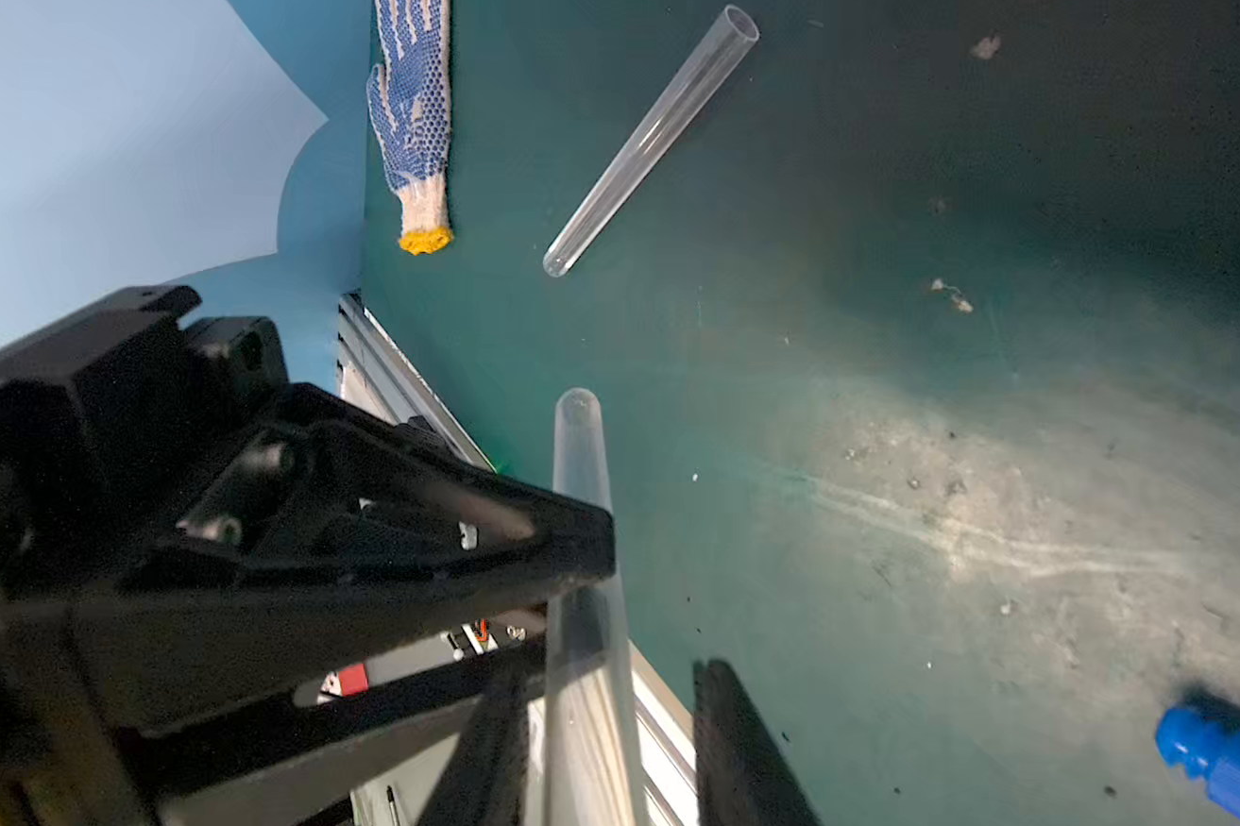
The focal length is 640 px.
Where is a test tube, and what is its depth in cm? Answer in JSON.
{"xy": [731, 36], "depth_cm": 22.8}
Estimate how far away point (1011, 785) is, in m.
0.174
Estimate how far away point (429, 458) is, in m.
0.130
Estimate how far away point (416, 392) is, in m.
0.491
